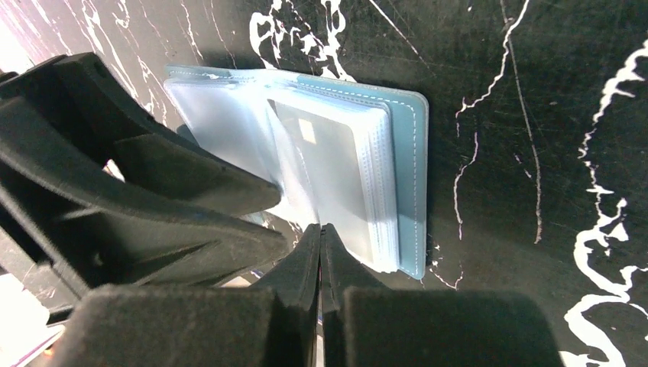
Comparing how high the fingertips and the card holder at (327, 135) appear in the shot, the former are lower.
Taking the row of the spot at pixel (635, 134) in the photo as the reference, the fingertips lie below it.
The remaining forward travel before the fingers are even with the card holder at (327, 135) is 2.8 cm.
